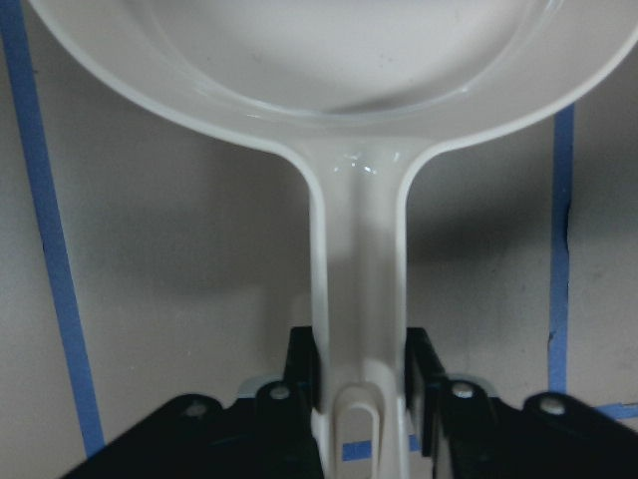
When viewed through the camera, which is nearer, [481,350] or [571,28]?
[571,28]

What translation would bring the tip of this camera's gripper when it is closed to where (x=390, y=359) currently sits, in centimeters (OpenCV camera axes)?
(0.9, 0.1, -0.6)

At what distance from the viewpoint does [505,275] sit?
232mm

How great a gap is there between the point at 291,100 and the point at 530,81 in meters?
0.10

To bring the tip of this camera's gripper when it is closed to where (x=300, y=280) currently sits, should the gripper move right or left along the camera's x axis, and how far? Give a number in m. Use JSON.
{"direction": "left", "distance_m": 0.024}

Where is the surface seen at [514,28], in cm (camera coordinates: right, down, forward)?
(7.7, -8.6, 19.1)

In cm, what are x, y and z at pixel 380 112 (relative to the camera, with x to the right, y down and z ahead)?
(2.3, -5.4, 20.1)

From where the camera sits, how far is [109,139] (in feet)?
0.65

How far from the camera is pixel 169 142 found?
20.2 centimetres

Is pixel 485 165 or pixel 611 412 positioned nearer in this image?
pixel 485 165

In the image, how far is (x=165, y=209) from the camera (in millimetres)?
207

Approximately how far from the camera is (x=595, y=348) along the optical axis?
24.6 centimetres

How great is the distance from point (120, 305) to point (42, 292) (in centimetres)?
3.4

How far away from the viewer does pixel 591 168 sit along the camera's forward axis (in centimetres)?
22.7

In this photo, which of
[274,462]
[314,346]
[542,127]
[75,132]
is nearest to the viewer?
[274,462]

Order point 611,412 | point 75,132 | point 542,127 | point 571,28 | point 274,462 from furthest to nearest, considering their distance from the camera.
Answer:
point 611,412 > point 542,127 > point 75,132 > point 571,28 > point 274,462

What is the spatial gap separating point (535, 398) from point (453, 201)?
0.13m

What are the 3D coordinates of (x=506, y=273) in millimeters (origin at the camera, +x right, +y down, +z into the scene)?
(90, 18, 232)

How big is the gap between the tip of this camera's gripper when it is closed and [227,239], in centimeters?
8.7

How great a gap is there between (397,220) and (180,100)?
0.293ft

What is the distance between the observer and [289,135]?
0.537 ft

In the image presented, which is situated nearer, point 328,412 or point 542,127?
point 328,412

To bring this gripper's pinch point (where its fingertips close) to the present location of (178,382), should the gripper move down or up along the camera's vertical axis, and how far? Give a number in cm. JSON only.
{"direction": "down", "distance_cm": 3.0}

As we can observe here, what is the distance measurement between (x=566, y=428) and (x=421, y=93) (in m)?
0.14

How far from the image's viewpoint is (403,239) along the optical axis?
0.15 metres

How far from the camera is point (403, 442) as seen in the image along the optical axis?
0.507 ft

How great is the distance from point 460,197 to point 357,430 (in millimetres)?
126
